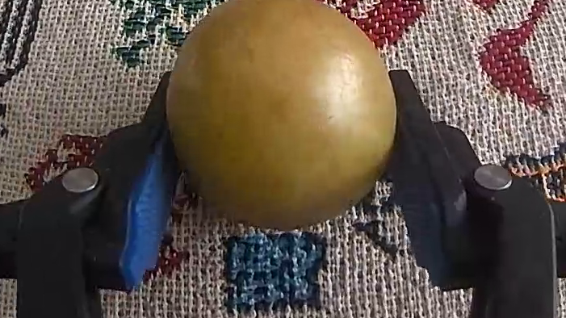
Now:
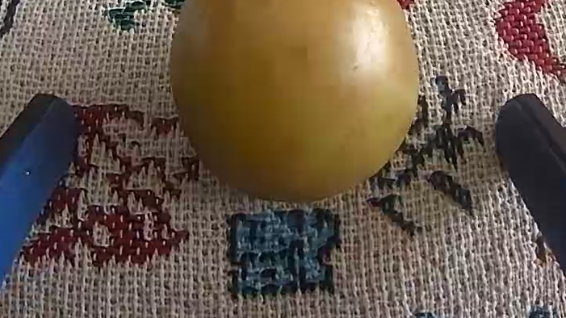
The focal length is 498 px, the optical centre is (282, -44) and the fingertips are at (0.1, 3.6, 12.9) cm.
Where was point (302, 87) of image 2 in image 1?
[283, 133]
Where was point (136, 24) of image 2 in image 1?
[141, 62]
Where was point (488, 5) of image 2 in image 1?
[474, 39]
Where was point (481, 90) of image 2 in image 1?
[462, 121]
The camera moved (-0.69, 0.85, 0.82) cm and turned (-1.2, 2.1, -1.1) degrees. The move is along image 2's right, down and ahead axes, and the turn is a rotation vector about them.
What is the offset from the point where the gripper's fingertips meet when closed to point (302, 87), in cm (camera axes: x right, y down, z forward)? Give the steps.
Match in image 1: (283, 133)
Lens distortion: small
Corrected for the turn = (283, 133) rotated by (1.2, -2.1, 1.1) degrees = (262, 121)
Disparity in x = 262 - 302 = -40 px
Pixels from centre = 262 - 282 = -20 px
Depth = (focal length × move right - pixels from centre × move ahead) / disparity = (498 × (-0.69) - (-20) × 0.82) / (-40) = (-343.62 - (-16.4)) / (-40) = -327.22 / (-40) = 8.2 cm
Right of the camera = (x - centre x) × depth / focal length = (302 - 282) × 8.2 / 498 = 0.3 cm
Down from the camera = (y - centre y) × depth / focal length = (87 - (-44)) × 8.2 / 498 = 2.2 cm
From the fingertips = (right, down, depth) - fingertips = (0.3, 2.2, 8.2) - (0.1, 3.6, 12.9) = (0.2, -1.4, -4.7) cm
Between the fingers? no
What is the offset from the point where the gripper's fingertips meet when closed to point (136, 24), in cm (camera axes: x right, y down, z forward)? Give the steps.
Match in image 1: (141, 62)
Lens distortion: too large to triangulate
Depth ≈ 12.6 cm
Right of the camera = (x - centre x) × depth / focal length = (136 - 282) × 12.6 / 498 = -3.7 cm
Down from the camera = (y - centre y) × depth / focal length = (24 - (-44)) × 12.6 / 498 = 1.7 cm
From the fingertips = (right, down, depth) - fingertips = (-3.7, 1.7, 12.6) - (0.1, 3.6, 12.9) = (-3.8, -1.9, -0.3) cm
Between the fingers? no
